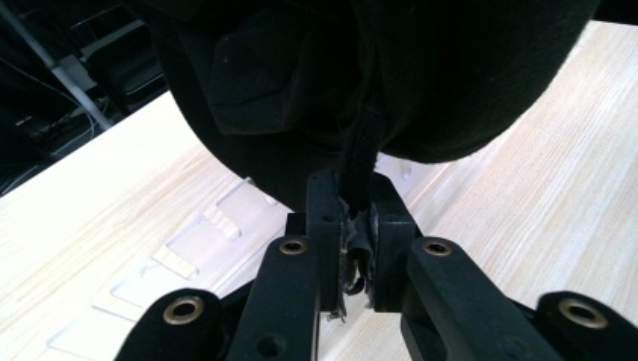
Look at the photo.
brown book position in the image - not found
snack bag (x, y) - can't see any snack bag
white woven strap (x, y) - can't see any white woven strap
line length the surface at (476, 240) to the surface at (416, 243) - 0.19 m
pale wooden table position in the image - (543, 174)
